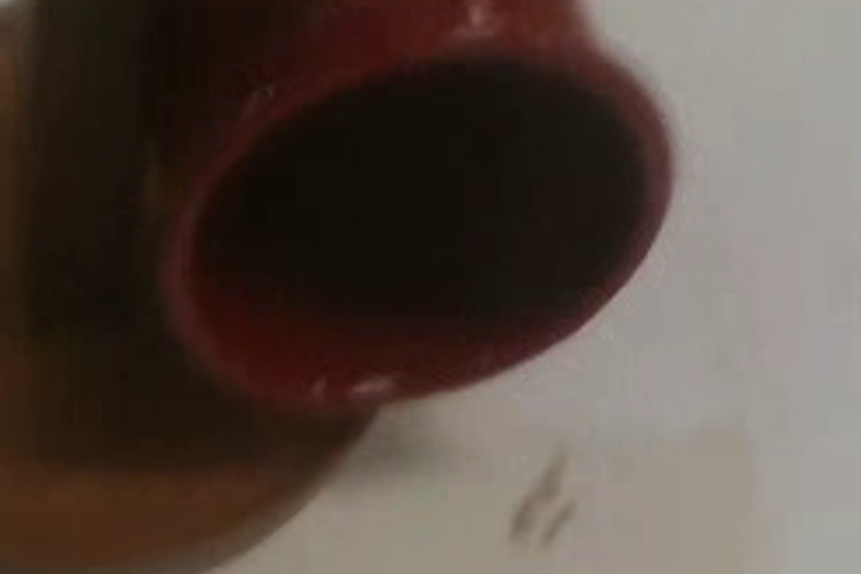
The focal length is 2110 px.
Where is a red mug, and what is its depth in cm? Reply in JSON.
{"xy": [411, 166], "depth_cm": 43.9}
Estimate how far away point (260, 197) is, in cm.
42.9
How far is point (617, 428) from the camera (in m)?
0.480
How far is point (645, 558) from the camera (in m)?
0.465
